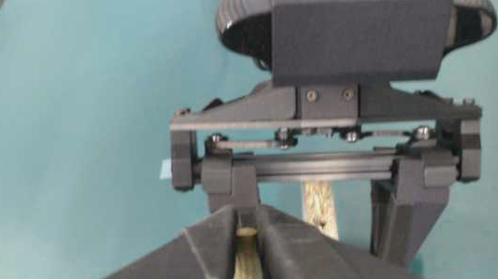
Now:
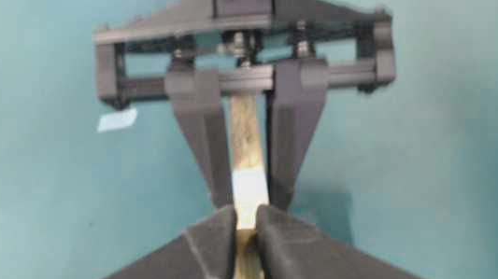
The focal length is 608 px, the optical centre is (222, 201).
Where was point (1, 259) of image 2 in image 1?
out of view
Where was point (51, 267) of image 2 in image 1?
out of view
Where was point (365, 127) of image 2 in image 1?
hidden
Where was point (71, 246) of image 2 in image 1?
out of view
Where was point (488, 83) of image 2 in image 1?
out of view
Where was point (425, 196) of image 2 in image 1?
out of view
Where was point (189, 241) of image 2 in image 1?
on the gripper
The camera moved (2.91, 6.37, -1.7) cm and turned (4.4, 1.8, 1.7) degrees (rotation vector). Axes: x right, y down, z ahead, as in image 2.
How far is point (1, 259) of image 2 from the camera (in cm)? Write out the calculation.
Same point in image 1: out of view, so can't triangulate
Depth by eye ≈ 37.2 cm
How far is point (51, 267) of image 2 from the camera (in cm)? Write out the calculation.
Same point in image 1: out of view, so can't triangulate
Depth by eye ≈ 35.9 cm
